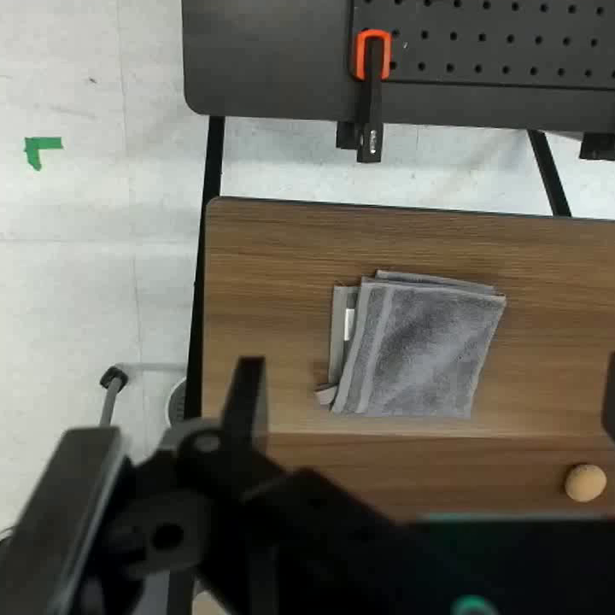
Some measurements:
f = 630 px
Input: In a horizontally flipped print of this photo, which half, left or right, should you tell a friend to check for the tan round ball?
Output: Left.
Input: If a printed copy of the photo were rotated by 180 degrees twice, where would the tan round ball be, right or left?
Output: Right.
